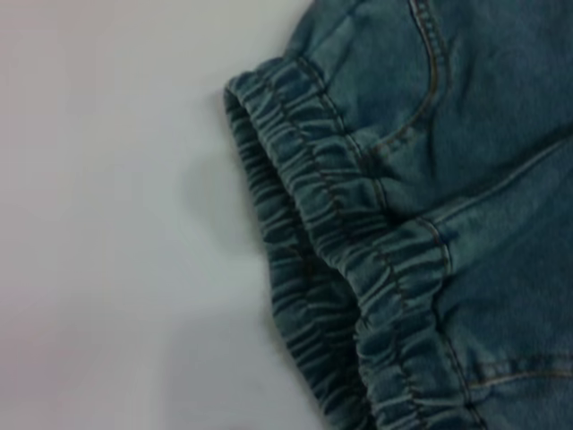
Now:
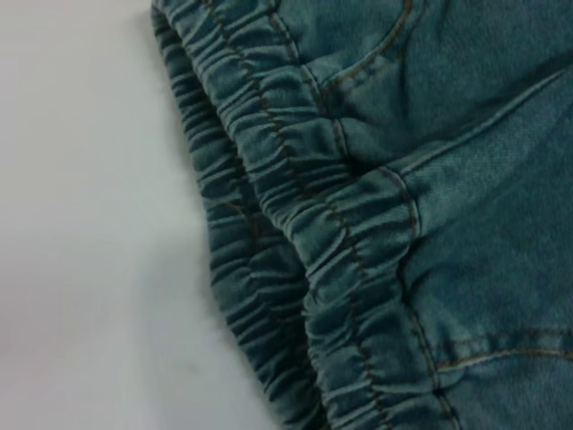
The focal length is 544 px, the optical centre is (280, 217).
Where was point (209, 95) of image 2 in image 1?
[272, 159]
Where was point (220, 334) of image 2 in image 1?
[281, 357]
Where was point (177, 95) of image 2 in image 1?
[244, 159]
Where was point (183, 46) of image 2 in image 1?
[251, 120]
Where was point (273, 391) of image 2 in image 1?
[327, 405]
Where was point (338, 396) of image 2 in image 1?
[385, 407]
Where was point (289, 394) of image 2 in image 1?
[342, 408]
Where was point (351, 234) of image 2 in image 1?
[394, 271]
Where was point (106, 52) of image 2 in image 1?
[186, 125]
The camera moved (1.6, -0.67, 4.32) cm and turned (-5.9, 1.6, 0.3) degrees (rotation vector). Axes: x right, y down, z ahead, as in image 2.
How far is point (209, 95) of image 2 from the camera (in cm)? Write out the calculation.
Match in image 1: (272, 159)
Lens distortion: small
Without the rotation = (272, 159) rotated by (5.9, -1.6, -0.3) degrees = (256, 102)
Shift in x = 256 - 209 = 47 px
Pixels from centre = 256 - 280 = -24 px
Depth = (focal length * move right - pixels from centre * move ahead) / shift = (544 * 1.6 - (-24) * 4.32) / 47 = (870.4 - (-103.68)) / 47 = 974.08 / 47 = 20.7 cm
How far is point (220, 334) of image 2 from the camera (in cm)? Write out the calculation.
Match in image 1: (281, 357)
Lens distortion: small
Without the rotation = (281, 357) rotated by (5.9, -1.6, -0.3) degrees = (267, 299)
Shift in x = 267 - 220 = 47 px
Pixels from centre = 267 - 280 = -13 px
Depth = (focal length * move right - pixels from centre * move ahead) / shift = (544 * 1.6 - (-13) * 4.32) / 47 = (870.4 - (-56.16)) / 47 = 926.56 / 47 = 19.7 cm
